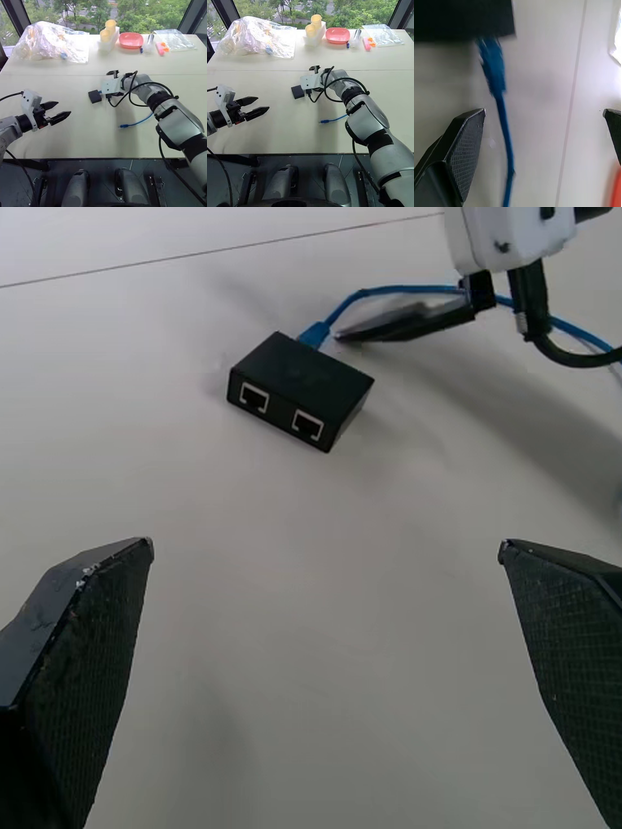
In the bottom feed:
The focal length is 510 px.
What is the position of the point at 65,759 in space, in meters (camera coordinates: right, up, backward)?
(-0.031, -0.030, -0.061)

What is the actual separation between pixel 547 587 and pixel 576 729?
0.072 ft

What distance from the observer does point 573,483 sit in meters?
0.25

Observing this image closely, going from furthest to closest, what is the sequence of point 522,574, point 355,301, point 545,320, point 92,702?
point 355,301 > point 545,320 > point 522,574 > point 92,702

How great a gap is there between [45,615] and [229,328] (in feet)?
0.73

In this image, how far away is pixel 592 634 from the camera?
74 millimetres

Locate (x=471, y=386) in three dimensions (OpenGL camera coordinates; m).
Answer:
(0.085, 0.070, -0.278)

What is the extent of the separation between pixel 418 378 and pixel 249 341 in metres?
0.09

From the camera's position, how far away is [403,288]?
1.050ft

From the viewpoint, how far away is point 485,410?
26.8cm

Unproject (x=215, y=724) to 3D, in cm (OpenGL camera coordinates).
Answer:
(-2.1, -4.6, -11.1)

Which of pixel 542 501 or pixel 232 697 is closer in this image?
pixel 232 697

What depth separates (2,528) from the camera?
154mm

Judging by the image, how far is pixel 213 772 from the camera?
10.3cm

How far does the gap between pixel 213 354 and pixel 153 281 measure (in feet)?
0.21

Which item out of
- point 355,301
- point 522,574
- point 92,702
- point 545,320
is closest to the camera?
point 92,702

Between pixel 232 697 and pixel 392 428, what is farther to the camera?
pixel 392 428

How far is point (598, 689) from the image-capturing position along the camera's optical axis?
0.238 ft

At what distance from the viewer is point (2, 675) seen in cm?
5.6

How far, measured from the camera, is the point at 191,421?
21.2cm

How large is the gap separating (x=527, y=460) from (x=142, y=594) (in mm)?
213

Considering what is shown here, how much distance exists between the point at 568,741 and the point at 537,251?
0.18 meters

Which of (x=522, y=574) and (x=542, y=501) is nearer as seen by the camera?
(x=522, y=574)
